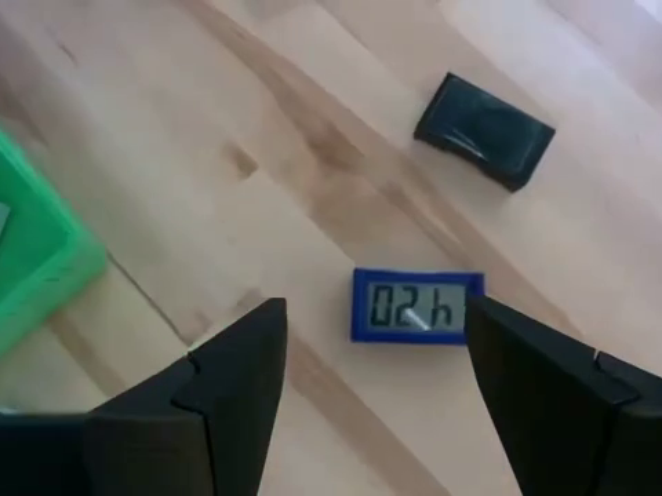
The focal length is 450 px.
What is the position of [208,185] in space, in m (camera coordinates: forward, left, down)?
(0.236, 0.063, -0.033)

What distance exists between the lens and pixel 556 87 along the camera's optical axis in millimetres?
237

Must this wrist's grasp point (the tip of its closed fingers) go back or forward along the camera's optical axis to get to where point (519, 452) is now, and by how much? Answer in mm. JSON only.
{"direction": "back", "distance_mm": 27}

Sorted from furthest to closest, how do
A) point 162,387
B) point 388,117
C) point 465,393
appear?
point 388,117
point 465,393
point 162,387

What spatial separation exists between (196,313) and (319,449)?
88 millimetres

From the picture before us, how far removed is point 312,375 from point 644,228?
18.4cm

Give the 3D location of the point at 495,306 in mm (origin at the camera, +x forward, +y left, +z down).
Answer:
(97, -36, 13)

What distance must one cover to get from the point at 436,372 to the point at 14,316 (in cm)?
18.3

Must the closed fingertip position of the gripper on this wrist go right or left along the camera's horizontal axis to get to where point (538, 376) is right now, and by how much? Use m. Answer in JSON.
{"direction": "right", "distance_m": 0.021}

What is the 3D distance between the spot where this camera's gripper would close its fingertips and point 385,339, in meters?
0.100

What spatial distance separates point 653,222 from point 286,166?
191mm

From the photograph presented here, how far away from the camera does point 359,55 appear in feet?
0.803

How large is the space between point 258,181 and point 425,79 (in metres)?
0.105

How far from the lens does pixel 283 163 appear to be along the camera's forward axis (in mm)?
236

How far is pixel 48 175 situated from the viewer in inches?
9.43

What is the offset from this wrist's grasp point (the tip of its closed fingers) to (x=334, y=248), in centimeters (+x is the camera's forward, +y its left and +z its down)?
(11.9, 1.2, -1.8)

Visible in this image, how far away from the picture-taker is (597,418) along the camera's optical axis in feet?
0.199

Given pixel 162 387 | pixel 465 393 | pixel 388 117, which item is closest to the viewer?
pixel 162 387

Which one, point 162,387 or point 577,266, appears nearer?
point 162,387

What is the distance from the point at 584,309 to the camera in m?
0.218

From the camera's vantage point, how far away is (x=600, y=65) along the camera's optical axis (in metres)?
0.239

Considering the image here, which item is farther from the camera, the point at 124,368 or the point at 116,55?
the point at 116,55

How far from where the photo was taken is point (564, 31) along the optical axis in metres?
0.243

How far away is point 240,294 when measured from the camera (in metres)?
0.226

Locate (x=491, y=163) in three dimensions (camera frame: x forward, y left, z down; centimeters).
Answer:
(21.5, -7.8, -4.1)

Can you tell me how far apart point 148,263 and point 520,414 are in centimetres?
19.6
